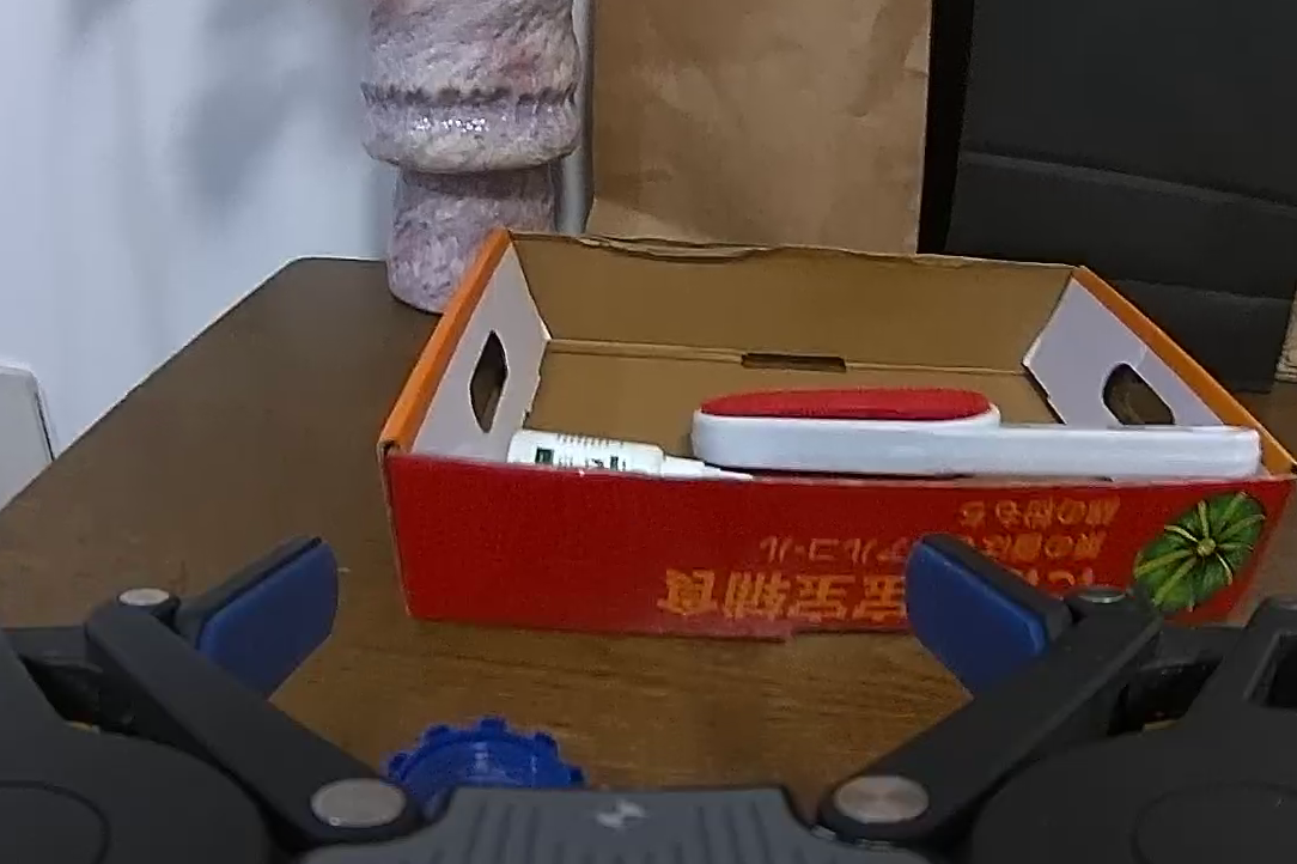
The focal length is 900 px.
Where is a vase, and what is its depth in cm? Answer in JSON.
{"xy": [472, 77], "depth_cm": 46.4}
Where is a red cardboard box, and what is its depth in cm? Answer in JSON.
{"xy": [591, 336], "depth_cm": 49.1}
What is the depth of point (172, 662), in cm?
7.8
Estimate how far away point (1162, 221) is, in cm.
45.5
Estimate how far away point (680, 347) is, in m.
0.492
